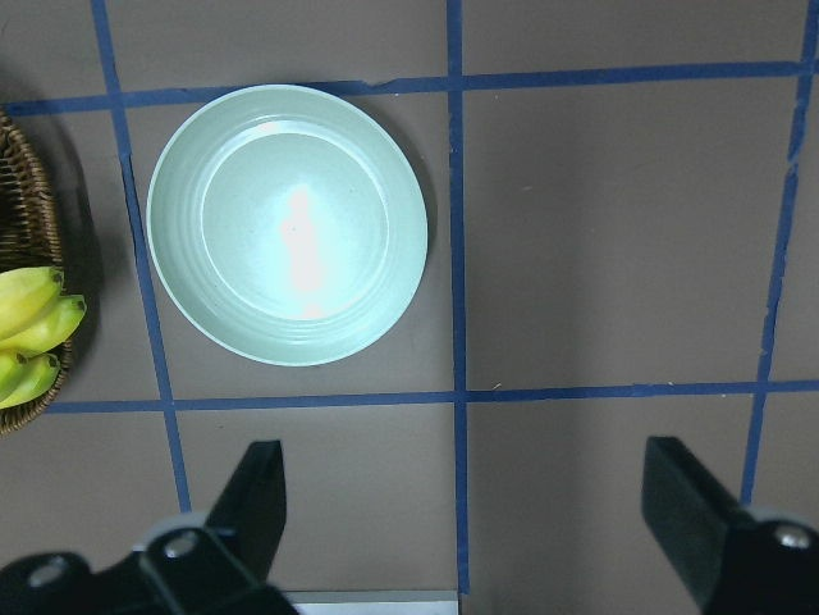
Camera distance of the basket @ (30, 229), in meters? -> ~0.435 m
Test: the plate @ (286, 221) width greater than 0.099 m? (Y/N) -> Y
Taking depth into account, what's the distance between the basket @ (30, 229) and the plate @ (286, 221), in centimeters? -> ~18.7 cm
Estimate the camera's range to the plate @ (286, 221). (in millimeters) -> ~435 mm
